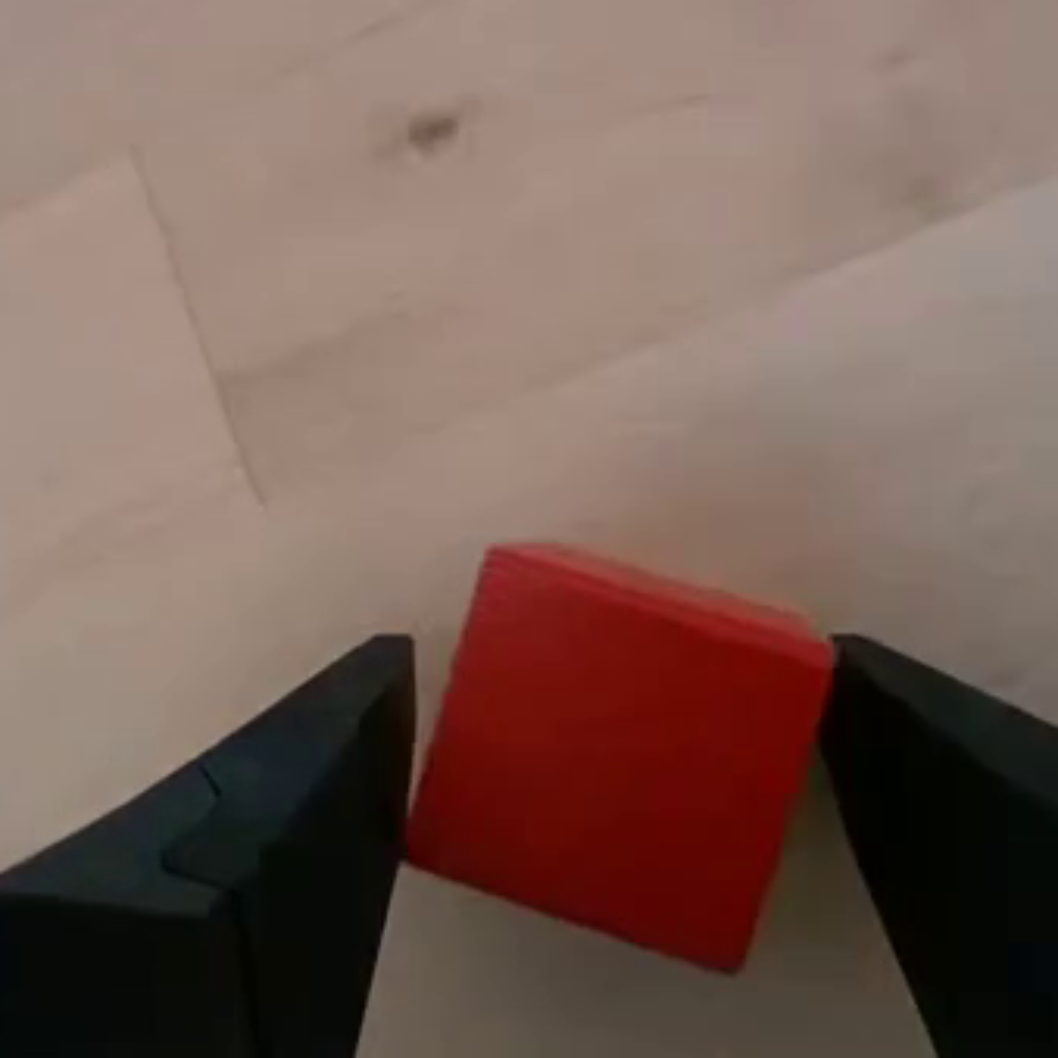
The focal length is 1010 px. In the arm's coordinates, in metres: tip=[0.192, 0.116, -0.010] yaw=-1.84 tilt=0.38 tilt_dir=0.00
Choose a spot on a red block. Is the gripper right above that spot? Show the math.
Red block: pixel (610, 750)
Going straight down, the gripper lands at: (610, 691)
Gap right in the image ~ 0.000 m
Gap up in the image ~ -0.001 m
Image right, in the arm's axes = (cos(yaw), sin(yaw)) = (cos(-1.84), sin(-1.84)) = (-0.266, -0.964)
Image up, in the arm's axes = (-sin(yaw), cos(yaw)) = (0.964, -0.266)
Move = gap right * image right + gap up * image up = 0.000 * (-0.266, -0.964) + (-0.001) * (0.964, -0.266) = (-0.001, 0.000) m
Goal = tip + move = (0.192, 0.116) + (-0.001, 0.000) = (0.191, 0.116) m
Distance to move = sqrt((-0.001)**2 + 0.000**2) = 0.001 m
Lined up (within 0.02 m)? 0.001 < 0.02, so yes
